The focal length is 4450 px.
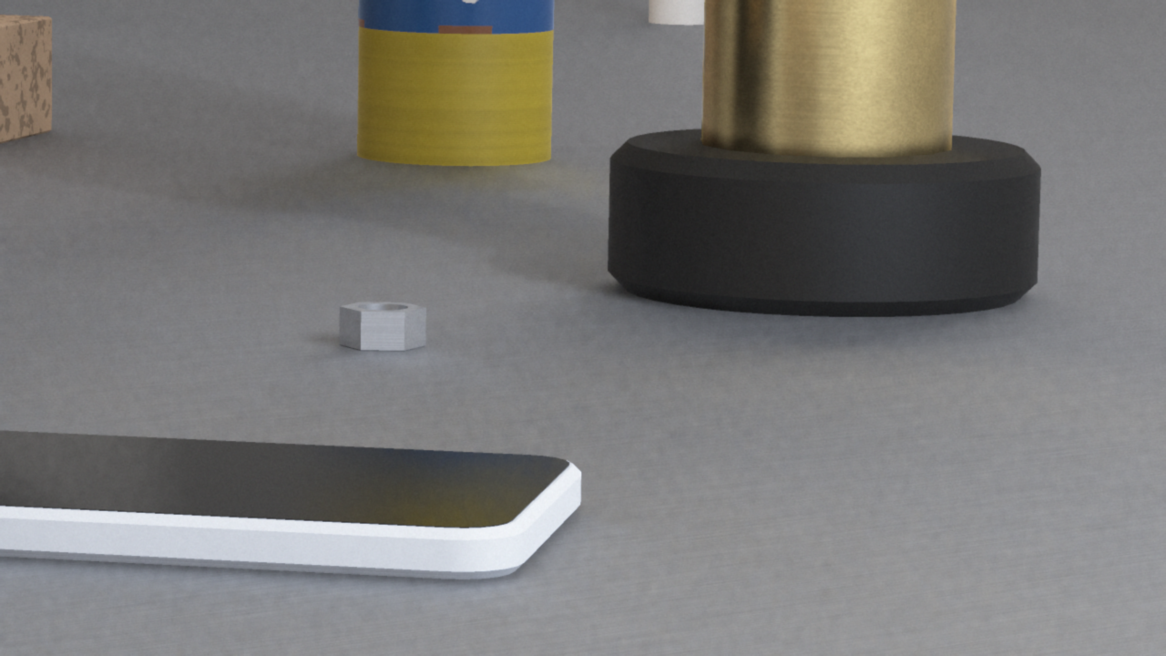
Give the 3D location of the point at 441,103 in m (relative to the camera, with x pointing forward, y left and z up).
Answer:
(1.346, 0.043, 0.068)

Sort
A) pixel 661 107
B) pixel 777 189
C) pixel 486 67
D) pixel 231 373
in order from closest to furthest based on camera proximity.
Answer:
1. pixel 231 373
2. pixel 777 189
3. pixel 486 67
4. pixel 661 107

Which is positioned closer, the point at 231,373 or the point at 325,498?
the point at 325,498

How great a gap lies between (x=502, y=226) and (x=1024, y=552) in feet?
1.557

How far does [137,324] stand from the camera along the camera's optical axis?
3.214 feet

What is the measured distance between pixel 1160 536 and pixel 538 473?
104 mm

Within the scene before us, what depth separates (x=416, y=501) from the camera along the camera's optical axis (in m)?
0.715

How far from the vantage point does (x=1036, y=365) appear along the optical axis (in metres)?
0.944

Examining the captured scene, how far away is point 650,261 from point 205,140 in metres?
0.407

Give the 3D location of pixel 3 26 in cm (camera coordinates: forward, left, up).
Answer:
(138.5, 18.0, 9.4)

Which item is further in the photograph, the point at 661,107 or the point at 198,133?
the point at 661,107

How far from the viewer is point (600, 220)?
1208mm

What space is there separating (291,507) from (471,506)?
29mm

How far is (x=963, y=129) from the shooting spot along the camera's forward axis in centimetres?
150.8

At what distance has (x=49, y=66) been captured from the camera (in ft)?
4.683

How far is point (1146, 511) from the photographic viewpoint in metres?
0.768

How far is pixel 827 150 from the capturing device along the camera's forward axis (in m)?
1.029
